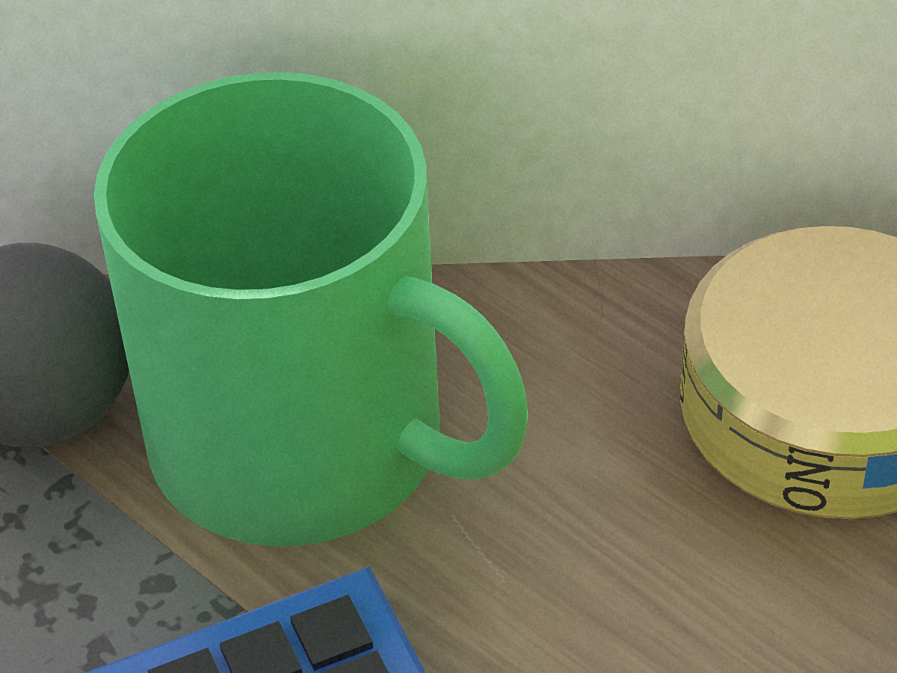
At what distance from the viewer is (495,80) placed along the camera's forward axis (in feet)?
1.918

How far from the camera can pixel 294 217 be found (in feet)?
1.924

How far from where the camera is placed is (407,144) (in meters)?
0.531

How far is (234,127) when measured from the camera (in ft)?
1.838

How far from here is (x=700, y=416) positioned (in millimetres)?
570

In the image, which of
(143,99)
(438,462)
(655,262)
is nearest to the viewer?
(438,462)

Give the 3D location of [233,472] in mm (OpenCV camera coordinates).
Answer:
(-56, 35, 545)

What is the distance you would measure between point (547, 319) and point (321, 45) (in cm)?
10.9

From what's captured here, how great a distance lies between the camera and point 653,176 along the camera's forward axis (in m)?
0.612

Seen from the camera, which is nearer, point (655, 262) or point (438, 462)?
point (438, 462)

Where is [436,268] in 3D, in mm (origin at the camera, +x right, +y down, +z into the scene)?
(-4, -21, 636)

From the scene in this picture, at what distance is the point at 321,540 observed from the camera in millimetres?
566

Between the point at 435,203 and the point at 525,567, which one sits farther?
the point at 435,203

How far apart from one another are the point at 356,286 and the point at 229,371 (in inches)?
1.56

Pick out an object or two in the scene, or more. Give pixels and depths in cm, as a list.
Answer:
- ball (55, 345): 55.5 cm

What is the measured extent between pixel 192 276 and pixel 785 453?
0.172m

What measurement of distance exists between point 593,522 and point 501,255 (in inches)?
4.07

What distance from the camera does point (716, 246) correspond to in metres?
0.633
